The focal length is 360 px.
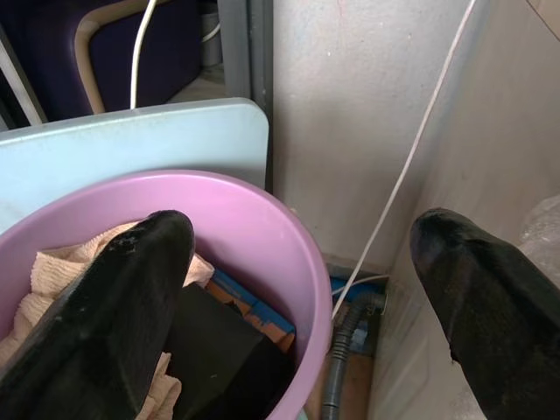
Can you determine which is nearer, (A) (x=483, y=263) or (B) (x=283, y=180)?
(A) (x=483, y=263)

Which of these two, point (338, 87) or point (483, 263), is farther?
point (338, 87)

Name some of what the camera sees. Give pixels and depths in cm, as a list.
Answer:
- pink basin (289, 255): 36.1 cm

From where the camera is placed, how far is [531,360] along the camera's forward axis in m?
0.061

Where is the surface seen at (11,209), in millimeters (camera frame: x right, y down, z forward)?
(-308, 1, 402)

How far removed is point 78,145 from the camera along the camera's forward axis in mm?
392

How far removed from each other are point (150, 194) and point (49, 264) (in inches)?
4.95

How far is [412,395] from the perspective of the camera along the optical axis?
40.4 cm

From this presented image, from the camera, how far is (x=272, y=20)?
2.117ft

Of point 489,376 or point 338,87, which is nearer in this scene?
point 489,376

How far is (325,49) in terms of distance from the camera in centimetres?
65.7

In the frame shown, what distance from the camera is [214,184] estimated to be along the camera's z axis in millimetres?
406

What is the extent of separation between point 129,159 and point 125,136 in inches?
1.12

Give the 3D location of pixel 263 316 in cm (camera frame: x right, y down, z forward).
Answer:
(-2.1, 11.9, 39.1)

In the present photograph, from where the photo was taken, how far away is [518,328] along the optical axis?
0.206 ft

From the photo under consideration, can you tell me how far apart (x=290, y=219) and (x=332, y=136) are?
46.1 centimetres

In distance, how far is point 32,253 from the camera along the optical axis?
363 millimetres

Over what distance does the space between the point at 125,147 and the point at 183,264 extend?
1.191ft
